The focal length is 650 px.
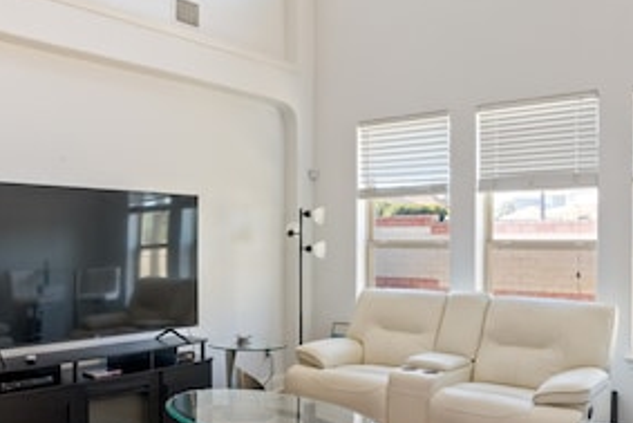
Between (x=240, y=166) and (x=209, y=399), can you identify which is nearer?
(x=209, y=399)

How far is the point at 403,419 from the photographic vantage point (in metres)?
3.99

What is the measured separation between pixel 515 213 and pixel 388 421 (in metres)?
1.86

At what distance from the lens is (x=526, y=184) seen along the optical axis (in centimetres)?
477

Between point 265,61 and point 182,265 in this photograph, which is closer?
point 182,265

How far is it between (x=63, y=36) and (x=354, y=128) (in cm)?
252

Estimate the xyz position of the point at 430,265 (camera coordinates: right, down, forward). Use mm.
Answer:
(927, 448, 5302)

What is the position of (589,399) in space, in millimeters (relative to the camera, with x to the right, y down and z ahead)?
(1488, 1031, 3521)

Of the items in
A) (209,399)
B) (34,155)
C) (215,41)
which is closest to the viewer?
(209,399)

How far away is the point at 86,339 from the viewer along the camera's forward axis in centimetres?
403

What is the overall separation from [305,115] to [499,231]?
2.02 m

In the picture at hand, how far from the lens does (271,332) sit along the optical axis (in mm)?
5705

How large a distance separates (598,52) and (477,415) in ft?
8.41

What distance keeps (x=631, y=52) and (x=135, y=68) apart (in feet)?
11.0

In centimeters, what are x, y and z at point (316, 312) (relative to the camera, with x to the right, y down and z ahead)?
(0, 92, 583)

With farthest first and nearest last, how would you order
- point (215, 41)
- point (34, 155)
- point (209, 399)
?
1. point (215, 41)
2. point (34, 155)
3. point (209, 399)

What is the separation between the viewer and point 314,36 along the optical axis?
19.7ft

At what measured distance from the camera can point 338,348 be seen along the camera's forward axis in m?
4.72

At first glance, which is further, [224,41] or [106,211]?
[224,41]

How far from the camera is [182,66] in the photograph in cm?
482

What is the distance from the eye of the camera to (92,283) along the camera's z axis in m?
4.03

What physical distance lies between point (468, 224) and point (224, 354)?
86.5 inches

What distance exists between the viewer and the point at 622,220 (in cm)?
435
